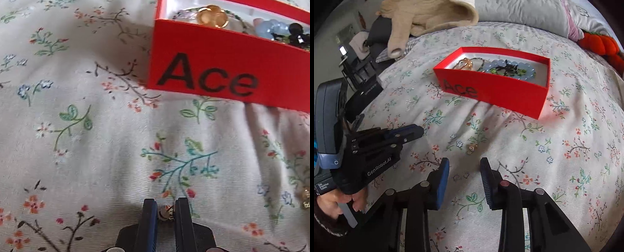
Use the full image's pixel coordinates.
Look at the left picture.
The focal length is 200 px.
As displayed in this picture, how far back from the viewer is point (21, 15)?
0.696 ft

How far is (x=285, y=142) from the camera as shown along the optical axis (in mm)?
162

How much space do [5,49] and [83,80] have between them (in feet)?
0.290

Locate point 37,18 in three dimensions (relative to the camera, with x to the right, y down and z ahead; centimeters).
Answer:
(-11.9, -11.0, 21.2)

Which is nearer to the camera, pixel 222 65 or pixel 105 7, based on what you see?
pixel 222 65

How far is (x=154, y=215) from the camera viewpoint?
101mm

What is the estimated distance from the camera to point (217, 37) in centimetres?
14.0

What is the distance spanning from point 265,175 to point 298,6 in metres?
0.431

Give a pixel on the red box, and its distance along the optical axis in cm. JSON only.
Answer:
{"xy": [251, 75], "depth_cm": 16.1}

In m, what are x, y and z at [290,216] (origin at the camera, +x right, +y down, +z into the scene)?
(0.081, 0.054, 0.124)

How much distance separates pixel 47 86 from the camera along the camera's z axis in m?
0.153

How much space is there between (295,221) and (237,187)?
44mm

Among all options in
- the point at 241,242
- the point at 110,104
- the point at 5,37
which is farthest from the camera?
the point at 5,37

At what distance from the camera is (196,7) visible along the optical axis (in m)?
0.198

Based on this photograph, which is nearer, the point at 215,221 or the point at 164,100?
the point at 215,221

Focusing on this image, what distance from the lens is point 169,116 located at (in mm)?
161

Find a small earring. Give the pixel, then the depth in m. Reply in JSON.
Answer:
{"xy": [165, 212], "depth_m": 0.117}

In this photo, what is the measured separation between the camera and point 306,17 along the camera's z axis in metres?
0.199

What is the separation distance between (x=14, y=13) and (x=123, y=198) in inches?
9.08
